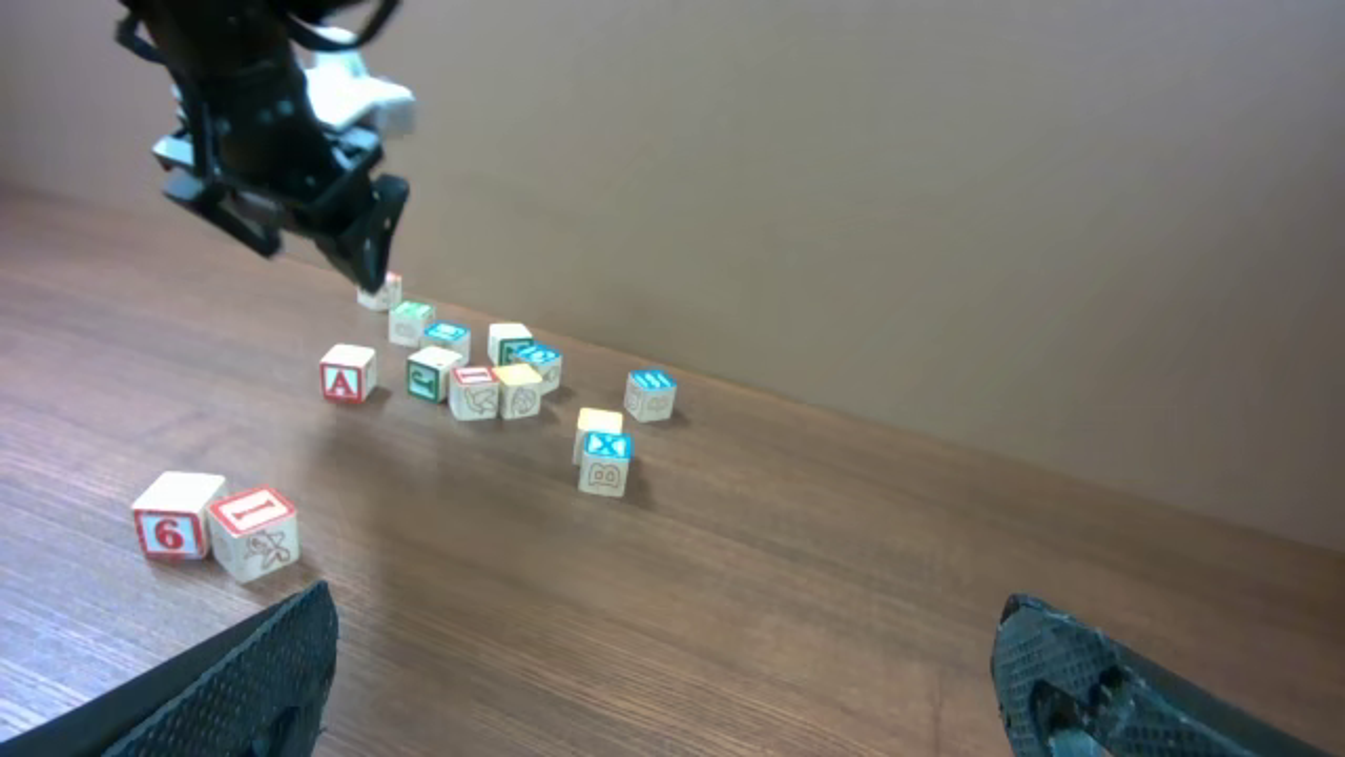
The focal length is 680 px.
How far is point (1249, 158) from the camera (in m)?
0.484
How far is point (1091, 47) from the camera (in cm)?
48.5
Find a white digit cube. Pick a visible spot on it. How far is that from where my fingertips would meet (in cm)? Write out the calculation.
Where the fingertips would meet: pixel (664, 626), depth ≈ 9.5 cm
White digit cube: pixel (652, 387), depth ≈ 54.2 cm
Ahead = object depth - fingertip depth = 54.2 - 9.5 = 44.7 cm
Right of the fingertips ≈ -1.1 cm
Down from the fingertips ≈ -2.6 cm
Distance = √(ahead² + right² + down²) = √(44.7² + (-1.1)² + (-2.6)²) = 44.8 cm
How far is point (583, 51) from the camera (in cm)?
58.2
